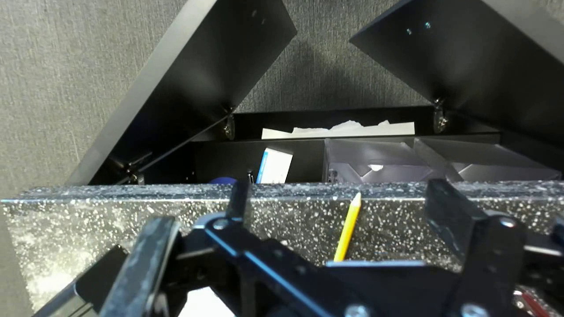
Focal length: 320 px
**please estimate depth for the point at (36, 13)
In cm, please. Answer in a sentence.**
The estimated depth of the point at (36, 13) from the camera is 110.4 centimetres.

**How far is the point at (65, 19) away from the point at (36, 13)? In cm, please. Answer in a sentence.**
The segment joining the point at (65, 19) and the point at (36, 13) has a length of 10.6 centimetres.

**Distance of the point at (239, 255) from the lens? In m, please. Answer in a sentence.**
Measured from the camera, the point at (239, 255) is 0.096 metres away.

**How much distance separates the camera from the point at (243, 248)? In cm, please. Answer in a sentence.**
In camera coordinates, the point at (243, 248) has a depth of 9.4 centimetres.

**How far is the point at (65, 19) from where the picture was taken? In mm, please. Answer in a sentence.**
From the viewpoint of this photo, the point at (65, 19) is 1099 millimetres away.

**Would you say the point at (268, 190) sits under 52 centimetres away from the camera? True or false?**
true

